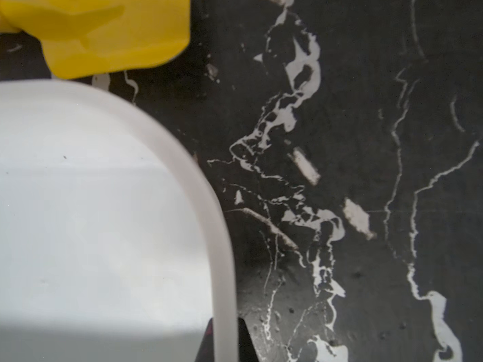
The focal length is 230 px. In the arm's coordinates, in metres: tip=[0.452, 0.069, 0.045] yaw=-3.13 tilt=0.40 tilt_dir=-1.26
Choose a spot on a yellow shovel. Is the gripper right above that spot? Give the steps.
Yellow shovel: pixel (112, 36)
Where the gripper would land: (237, 294)
Error right in the image ≈ -0.058 m
Error up in the image ≈ 0.121 m
Image right, in the arm's axes = (cos(yaw), sin(yaw)) = (cos(-3.13), sin(-3.13)) = (-1.000, -0.012)
Image up, in the arm's axes = (-sin(yaw), cos(yaw)) = (0.012, -1.000)
Move = error right × image right + error up × image up = -0.058 × (-1.000, -0.012) + 0.121 × (0.012, -1.000) = (0.059, -0.120) m
Goal = tip + move = (0.452, 0.069) + (0.059, -0.120) = (0.511, -0.051) m
Distance to move = √(0.059² + (-0.120)²) = 0.134 m
Lined up (within 0.02 m)? 0.134 ≥ 0.02, so no
